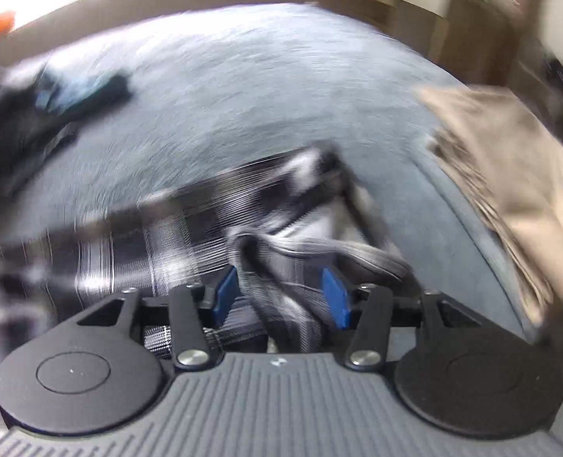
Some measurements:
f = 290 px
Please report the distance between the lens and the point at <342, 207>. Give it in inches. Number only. 6.9
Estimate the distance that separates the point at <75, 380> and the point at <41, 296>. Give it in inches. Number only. 6.1
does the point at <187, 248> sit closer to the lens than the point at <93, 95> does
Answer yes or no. Yes
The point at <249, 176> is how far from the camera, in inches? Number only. 7.6
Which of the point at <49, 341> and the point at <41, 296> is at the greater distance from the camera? point at <41, 296>
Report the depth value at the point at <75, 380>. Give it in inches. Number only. 1.6
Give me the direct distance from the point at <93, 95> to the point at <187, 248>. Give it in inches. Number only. 11.4
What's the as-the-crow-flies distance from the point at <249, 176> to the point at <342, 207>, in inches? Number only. 2.6
